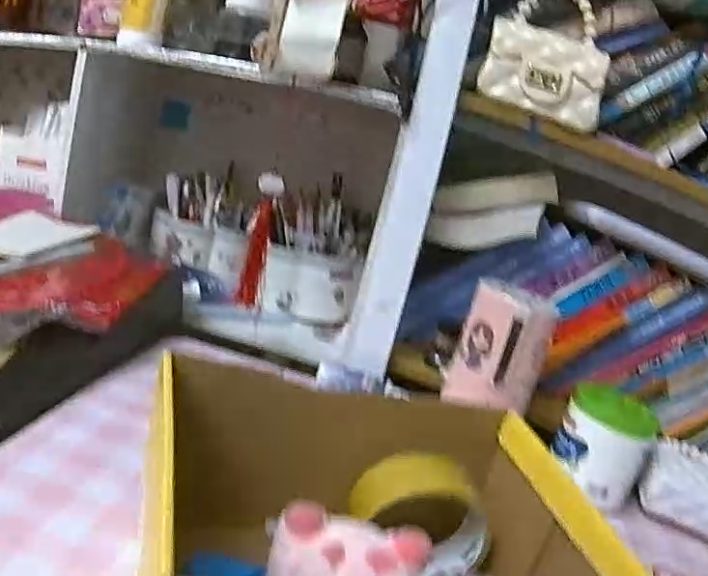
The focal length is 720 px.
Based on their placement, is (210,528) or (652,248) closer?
(210,528)

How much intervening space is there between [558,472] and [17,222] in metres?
0.65

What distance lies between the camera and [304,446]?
0.46 meters

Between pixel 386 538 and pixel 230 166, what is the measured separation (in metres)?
0.78

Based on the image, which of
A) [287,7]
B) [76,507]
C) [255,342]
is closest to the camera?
[76,507]

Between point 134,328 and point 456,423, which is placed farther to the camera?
point 134,328

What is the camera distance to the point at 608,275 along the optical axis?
0.81 m

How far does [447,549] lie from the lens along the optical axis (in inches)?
16.50

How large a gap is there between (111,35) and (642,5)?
0.62 meters

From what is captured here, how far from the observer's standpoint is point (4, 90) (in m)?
1.09

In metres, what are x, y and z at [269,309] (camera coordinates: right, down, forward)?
(-0.112, 0.028, 0.949)

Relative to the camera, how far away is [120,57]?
89.4 cm

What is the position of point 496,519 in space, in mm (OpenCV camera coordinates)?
(101, 153, 471)

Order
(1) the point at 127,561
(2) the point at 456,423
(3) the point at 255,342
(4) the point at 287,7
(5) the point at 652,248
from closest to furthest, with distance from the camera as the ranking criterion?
(1) the point at 127,561 → (2) the point at 456,423 → (4) the point at 287,7 → (5) the point at 652,248 → (3) the point at 255,342

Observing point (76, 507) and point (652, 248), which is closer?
point (76, 507)

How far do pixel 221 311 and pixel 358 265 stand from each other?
184mm

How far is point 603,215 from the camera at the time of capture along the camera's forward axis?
75.4 centimetres

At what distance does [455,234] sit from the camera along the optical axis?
0.78m

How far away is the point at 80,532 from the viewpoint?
1.352 feet

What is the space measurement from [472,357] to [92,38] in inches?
23.69

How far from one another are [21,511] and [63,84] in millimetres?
850

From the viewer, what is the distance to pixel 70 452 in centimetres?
50.0

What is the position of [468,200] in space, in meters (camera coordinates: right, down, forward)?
(0.126, -0.098, 0.780)
